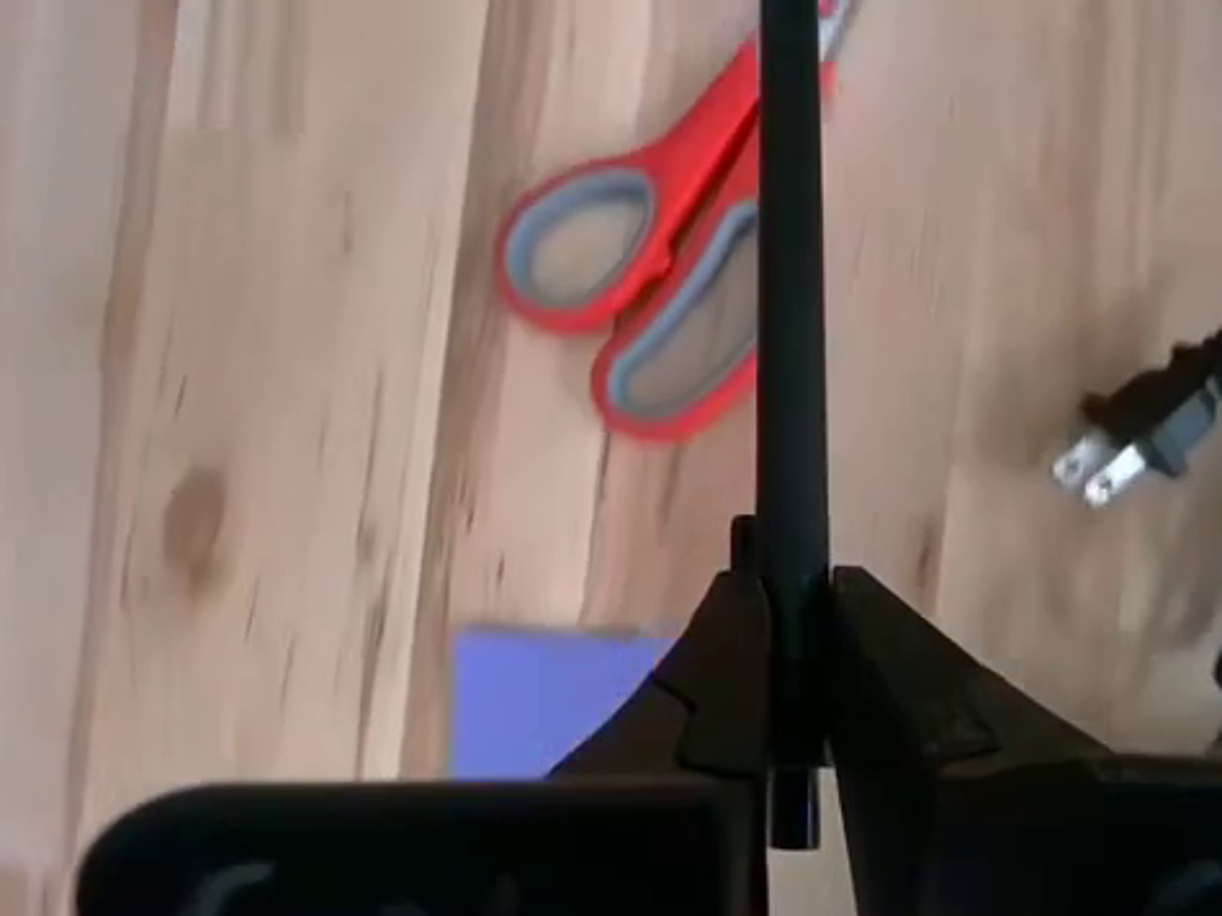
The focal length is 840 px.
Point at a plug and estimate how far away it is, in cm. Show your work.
Pixel: (1153, 415)
Edge pixels: (1145, 370), (1190, 451)
Span in pixels = sqrt((1190 - 1145)^2 + (451 - 370)^2) = 93 px
Real span ≈ 2.1 cm
Distance from the camera = focal length * real span / span in pixels = 840 * 2.1 / 93 = 19.0 cm
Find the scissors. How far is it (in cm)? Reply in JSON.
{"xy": [690, 171], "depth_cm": 20.5}
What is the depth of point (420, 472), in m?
0.221
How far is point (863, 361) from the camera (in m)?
0.211
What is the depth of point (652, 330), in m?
0.207
